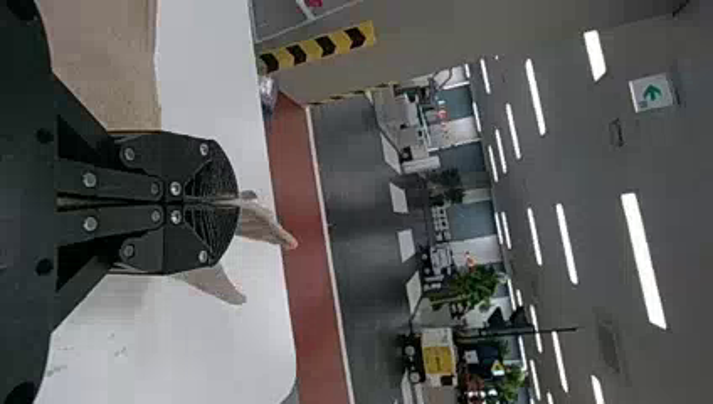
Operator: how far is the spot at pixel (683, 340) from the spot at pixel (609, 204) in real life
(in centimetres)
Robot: roughly 146.6 centimetres
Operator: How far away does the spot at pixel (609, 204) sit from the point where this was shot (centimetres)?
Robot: roughly 394.6 centimetres
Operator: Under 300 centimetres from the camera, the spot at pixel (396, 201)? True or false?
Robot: false
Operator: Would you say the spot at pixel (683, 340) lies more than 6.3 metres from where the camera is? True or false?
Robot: false
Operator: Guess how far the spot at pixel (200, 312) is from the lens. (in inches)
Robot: roughly 14.2 inches
